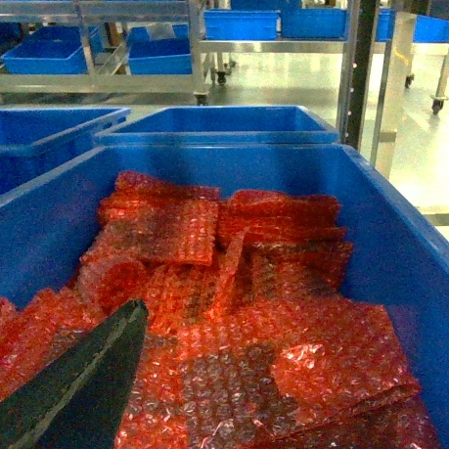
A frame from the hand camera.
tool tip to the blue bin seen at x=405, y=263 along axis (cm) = 15.8
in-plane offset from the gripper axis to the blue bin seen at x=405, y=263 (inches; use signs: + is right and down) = [+3.5, +3.9]
